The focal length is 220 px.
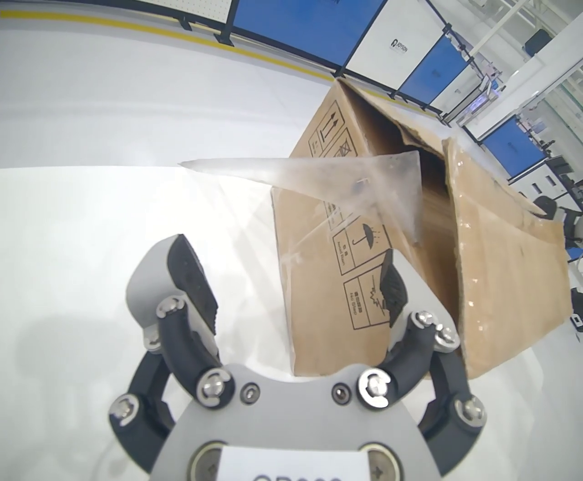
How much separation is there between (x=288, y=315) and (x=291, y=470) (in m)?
0.189

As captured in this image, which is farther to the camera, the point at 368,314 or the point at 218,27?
the point at 218,27

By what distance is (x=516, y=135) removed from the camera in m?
4.530

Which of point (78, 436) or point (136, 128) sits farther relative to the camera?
point (136, 128)

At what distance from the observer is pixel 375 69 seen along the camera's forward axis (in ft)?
9.042

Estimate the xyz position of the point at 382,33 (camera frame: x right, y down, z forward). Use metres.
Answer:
(0.970, -2.360, 2.315)

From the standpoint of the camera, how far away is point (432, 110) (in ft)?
14.127

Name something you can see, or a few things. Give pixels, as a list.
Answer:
- box [492,283]

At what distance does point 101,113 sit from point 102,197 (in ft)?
3.603

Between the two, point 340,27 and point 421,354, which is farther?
point 340,27

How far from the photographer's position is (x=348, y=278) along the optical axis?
0.169m

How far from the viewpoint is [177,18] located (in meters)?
1.463

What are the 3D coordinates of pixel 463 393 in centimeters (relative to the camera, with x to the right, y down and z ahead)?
(5.5, 5.0, 6.7)

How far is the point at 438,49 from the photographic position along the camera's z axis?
9.383 ft

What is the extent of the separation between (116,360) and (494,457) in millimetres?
537

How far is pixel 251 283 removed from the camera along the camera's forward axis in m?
0.238

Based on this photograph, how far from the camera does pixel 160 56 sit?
1.256m

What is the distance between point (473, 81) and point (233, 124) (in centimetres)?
529.6
